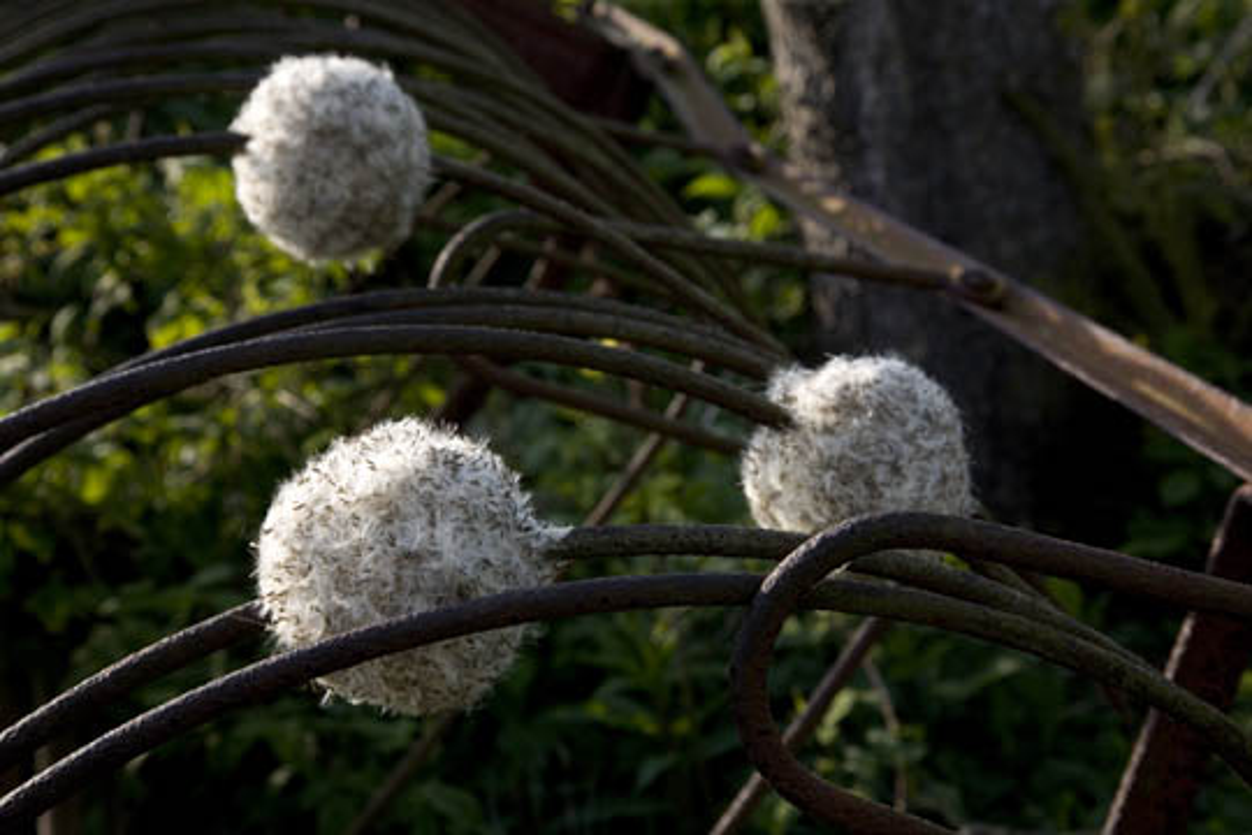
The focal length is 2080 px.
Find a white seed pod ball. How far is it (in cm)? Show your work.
Location: (402, 557)
Edge pixels: (288, 481), (520, 641)
Apparent size = √((520 - 288)² + (641 - 481)²) = 282 px
Real size ≈ 9.0 cm
Distance = focal length · real size / apparent size = 2080 · 9.0 / 282 = 66.4 cm
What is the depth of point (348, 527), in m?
0.660
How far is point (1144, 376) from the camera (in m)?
0.899
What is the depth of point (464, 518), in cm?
66.4
